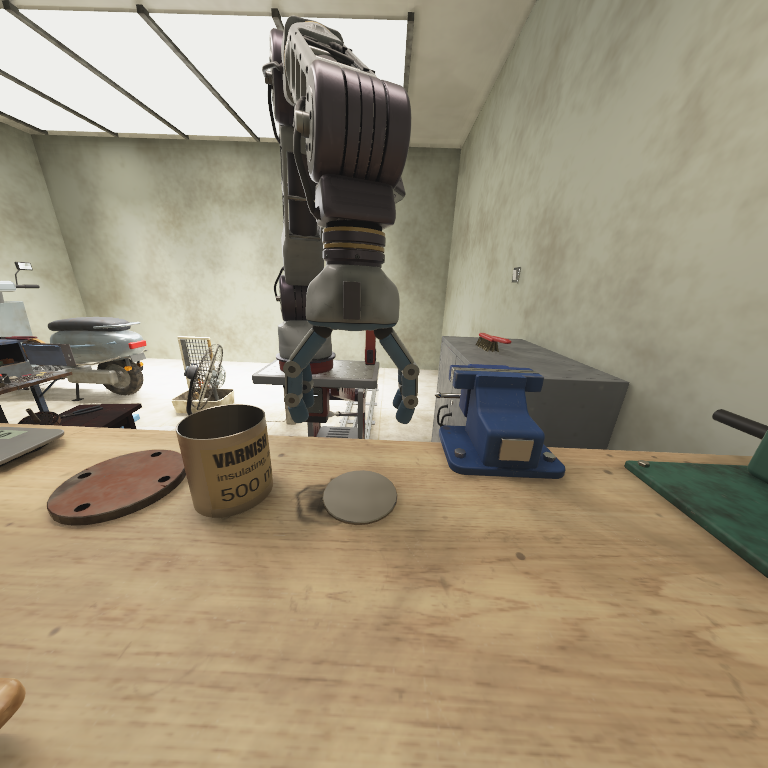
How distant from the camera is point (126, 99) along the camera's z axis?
256.7 centimetres

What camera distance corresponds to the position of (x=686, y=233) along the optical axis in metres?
0.716

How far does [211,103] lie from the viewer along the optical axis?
257.8 centimetres

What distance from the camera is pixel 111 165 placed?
11.146 feet

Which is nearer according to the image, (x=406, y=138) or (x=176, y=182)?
(x=406, y=138)

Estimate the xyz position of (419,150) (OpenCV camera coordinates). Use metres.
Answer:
(0.417, -2.742, 3.276)

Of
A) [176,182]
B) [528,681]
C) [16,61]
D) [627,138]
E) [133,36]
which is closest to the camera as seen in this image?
[528,681]

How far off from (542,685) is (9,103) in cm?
535.5

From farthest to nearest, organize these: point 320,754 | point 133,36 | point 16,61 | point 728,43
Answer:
point 16,61
point 133,36
point 728,43
point 320,754

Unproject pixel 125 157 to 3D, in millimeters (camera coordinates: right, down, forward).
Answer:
(-3119, -2733, 3367)

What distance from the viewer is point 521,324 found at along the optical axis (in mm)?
1590

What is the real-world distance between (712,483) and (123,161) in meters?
5.479

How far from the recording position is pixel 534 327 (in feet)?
4.744

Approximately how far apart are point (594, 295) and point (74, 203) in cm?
568.4

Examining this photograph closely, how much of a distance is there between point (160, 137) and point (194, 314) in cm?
202.7

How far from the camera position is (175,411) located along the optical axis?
255.6 cm

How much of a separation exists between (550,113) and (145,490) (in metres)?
2.113

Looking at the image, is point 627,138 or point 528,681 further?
point 627,138

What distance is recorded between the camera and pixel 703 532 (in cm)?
31.9

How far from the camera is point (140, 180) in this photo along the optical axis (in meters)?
3.442

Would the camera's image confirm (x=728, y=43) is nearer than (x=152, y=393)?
Yes

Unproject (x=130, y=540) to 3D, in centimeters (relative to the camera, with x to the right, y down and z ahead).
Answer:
(-25.7, 15.9, 28.3)

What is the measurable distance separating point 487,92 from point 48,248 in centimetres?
529.4
